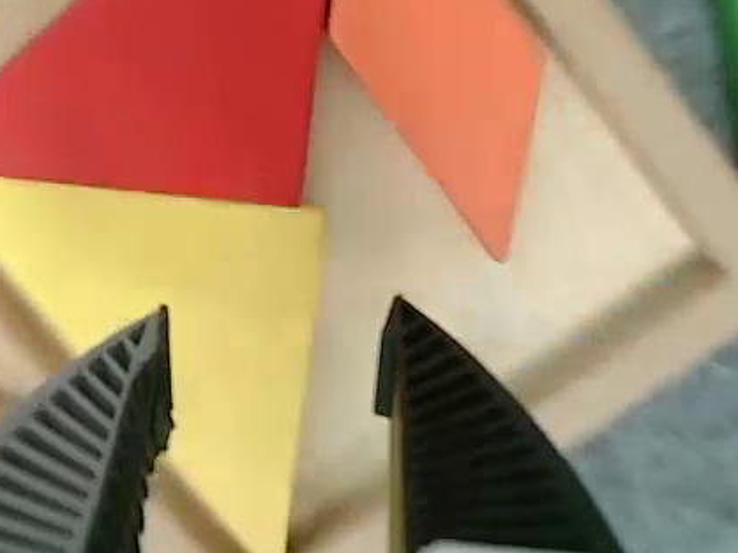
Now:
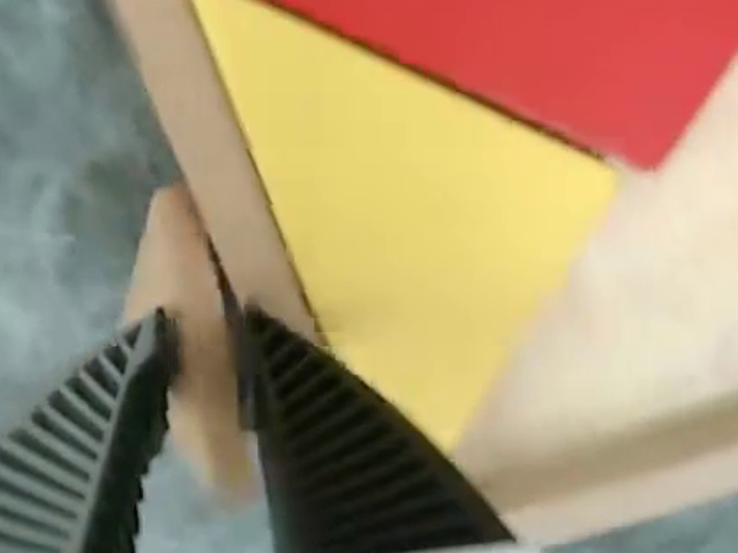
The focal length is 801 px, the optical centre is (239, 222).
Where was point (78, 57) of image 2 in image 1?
out of view
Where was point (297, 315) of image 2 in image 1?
hidden
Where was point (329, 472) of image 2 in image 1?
on the gripper
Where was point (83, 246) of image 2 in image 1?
out of view
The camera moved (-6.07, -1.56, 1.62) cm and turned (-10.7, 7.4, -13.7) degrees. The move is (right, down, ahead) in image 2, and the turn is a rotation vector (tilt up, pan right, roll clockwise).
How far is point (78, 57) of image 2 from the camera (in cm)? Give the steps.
In image 1: out of view, so can't triangulate
Estimated depth ≈ 10.5 cm
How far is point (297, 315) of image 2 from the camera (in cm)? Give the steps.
In image 1: hidden, so can't triangulate
Estimated depth ≈ 11.2 cm
